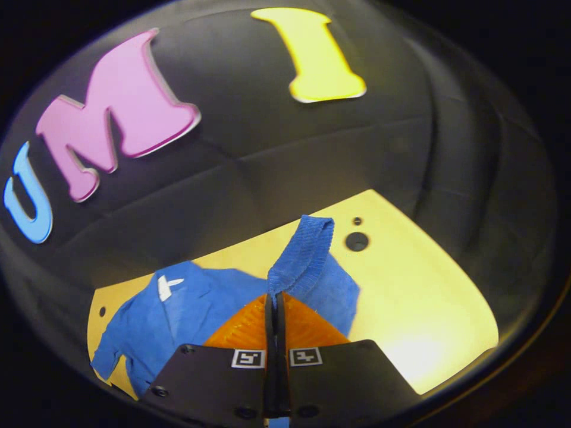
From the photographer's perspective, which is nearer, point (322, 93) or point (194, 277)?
point (322, 93)

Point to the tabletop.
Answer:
(424, 297)

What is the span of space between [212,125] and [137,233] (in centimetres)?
31.5

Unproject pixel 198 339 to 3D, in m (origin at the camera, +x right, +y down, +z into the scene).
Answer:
(-0.148, 0.253, 0.241)

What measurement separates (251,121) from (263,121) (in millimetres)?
18

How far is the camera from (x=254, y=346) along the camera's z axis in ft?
0.222

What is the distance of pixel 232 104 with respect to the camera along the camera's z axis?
237 millimetres

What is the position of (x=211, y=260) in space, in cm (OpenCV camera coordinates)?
(-18.1, 13.0, 43.1)

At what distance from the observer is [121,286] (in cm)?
42.7

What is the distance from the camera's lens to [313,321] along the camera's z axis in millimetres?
91

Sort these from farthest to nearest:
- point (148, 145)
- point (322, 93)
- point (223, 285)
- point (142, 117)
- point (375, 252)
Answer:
point (223, 285), point (375, 252), point (322, 93), point (148, 145), point (142, 117)

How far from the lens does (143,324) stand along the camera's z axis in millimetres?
289

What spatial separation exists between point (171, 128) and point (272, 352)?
321 mm

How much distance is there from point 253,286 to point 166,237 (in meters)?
0.235

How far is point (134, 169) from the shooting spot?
24.4cm

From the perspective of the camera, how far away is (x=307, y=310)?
0.104 meters

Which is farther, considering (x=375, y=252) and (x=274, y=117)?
(x=375, y=252)

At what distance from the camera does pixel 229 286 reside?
343 millimetres
